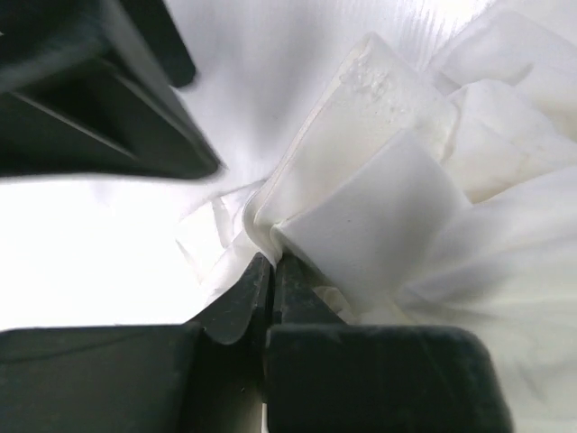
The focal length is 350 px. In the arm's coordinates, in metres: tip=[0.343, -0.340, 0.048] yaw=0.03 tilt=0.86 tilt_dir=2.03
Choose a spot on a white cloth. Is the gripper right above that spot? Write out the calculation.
White cloth: pixel (261, 229)
Spot straight below the gripper: (303, 247)
Offset right in the image ≈ -0.001 m
Offset up in the image ≈ 0.014 m
Image right, in the arm's axes = (cos(yaw), sin(yaw)) = (cos(0.03), sin(0.03)) = (1.000, 0.030)
Image up, in the arm's axes = (-sin(yaw), cos(yaw)) = (-0.030, 1.000)
Move = offset right × image right + offset up × image up = -0.001 × (1.000, 0.030) + 0.014 × (-0.030, 1.000) = (-0.001, 0.014) m
Goal = tip + move = (0.343, -0.340) + (-0.001, 0.014) = (0.342, -0.326) m
Length of the move = √((-0.001)² + 0.014²) = 0.014 m
Lined up (within 0.02 m)? 0.014 < 0.02, so yes
